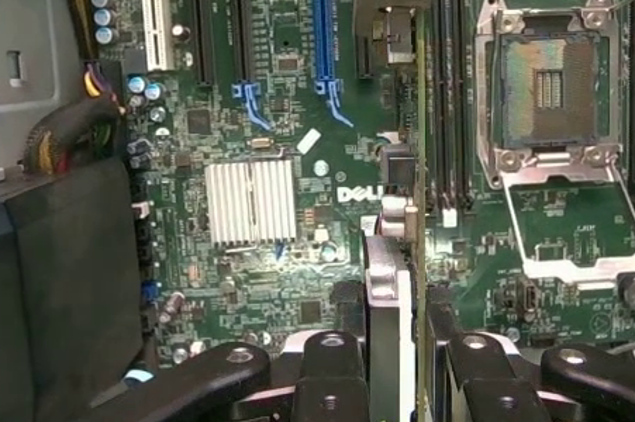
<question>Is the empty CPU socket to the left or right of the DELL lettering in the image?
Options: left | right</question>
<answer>right</answer>
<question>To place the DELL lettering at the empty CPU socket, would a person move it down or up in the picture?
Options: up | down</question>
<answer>up</answer>
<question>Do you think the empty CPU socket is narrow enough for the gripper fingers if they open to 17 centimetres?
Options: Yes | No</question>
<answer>Yes</answer>
